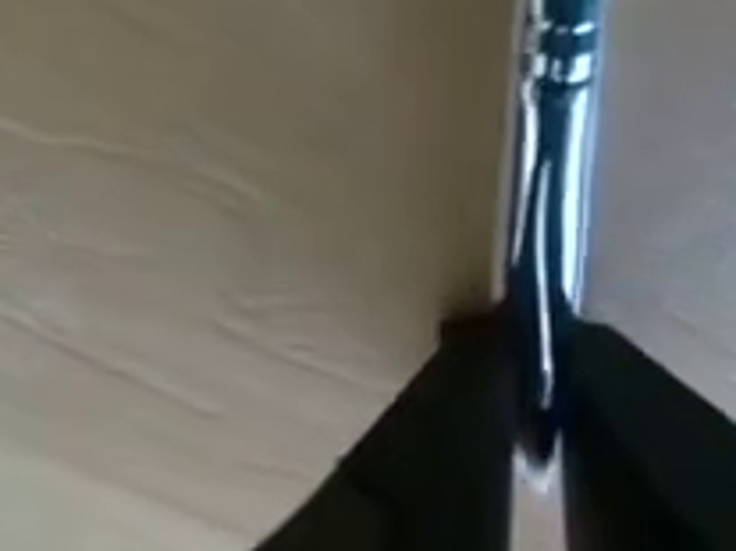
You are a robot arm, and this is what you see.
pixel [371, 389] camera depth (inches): 4.3
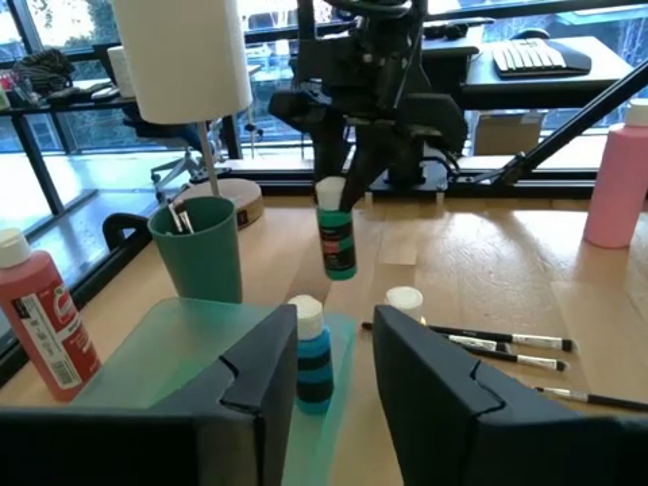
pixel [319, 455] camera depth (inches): 12.8
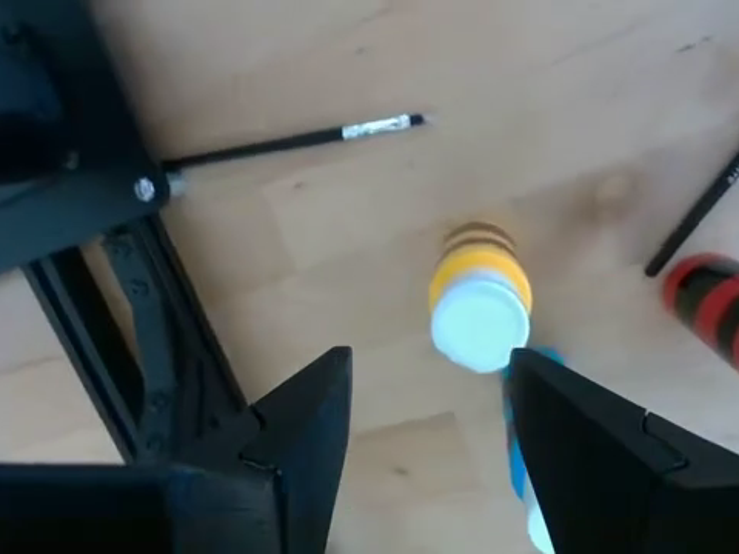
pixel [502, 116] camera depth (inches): 8.4
